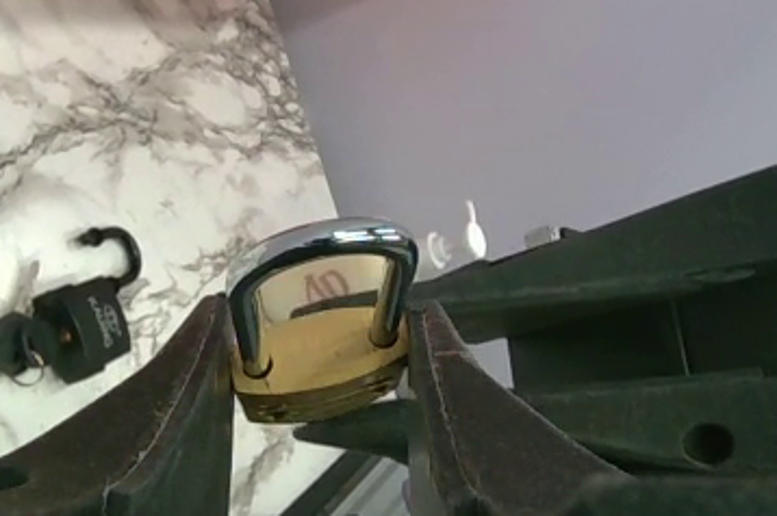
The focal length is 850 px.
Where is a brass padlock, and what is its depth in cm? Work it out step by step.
Location: (320, 293)
Endpoints: (323, 224), (323, 417)
Span in the image = 417 − 224 = 193 px
Real span ≈ 3.2 cm
Distance = focal length × real span ÷ span in the image = 850 × 3.2 ÷ 193 = 14.1 cm
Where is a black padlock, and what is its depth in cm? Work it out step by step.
Location: (83, 313)
Endpoints: (36, 297), (122, 309)
Span in the image = √((122 − 36)² + (309 − 297)²) = 87 px
Real span ≈ 5.4 cm
Distance = focal length × real span ÷ span in the image = 850 × 5.4 ÷ 87 = 52.8 cm
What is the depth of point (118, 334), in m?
0.530
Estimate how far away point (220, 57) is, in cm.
75.7
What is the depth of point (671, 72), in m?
0.746
